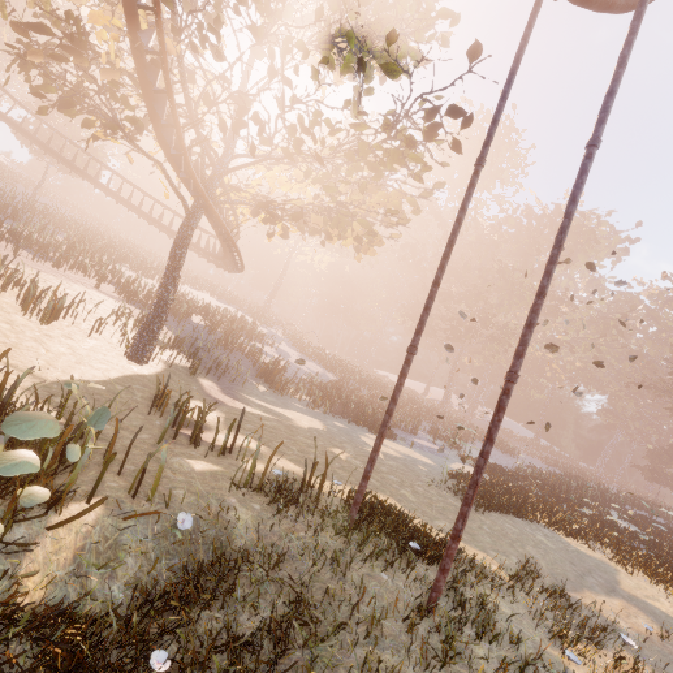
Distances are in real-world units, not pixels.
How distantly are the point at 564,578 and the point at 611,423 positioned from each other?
237ft

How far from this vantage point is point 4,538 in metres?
4.46

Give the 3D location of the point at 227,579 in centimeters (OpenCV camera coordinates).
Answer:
(-157, 351, 596)

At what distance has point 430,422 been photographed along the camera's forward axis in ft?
137

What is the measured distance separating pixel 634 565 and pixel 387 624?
12764 millimetres

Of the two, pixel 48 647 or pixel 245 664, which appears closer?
pixel 48 647

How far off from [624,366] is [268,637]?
70870mm

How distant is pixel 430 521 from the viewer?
11.1 metres

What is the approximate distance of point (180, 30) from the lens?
427 inches

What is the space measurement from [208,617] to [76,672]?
5.54 ft

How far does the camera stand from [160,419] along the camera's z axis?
443 inches

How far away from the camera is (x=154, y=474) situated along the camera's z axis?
298 inches

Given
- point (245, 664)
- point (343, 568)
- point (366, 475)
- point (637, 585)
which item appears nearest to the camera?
point (245, 664)

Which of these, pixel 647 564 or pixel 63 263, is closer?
pixel 647 564

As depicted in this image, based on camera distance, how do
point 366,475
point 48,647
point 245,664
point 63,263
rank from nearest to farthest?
point 48,647 → point 245,664 → point 366,475 → point 63,263

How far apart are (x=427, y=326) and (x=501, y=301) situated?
9.30 meters

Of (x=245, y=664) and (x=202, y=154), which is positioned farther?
(x=202, y=154)

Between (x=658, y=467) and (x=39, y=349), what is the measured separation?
2563 inches

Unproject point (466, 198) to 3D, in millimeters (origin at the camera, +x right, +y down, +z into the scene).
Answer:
(2582, -2729, 8285)

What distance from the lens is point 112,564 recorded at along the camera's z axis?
547 cm

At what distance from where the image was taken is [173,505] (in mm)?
6670

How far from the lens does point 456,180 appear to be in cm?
6077

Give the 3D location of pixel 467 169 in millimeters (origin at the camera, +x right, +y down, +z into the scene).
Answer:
(18434, -23297, 58619)
